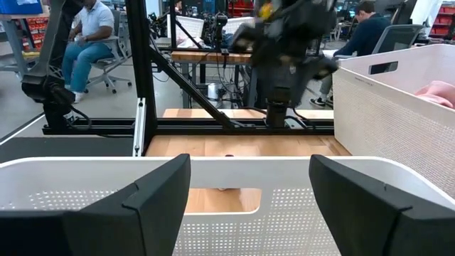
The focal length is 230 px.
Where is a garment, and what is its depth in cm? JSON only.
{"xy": [370, 28], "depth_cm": 247.9}
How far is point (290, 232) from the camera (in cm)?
20.2
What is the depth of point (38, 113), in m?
2.694
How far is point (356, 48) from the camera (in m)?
2.614
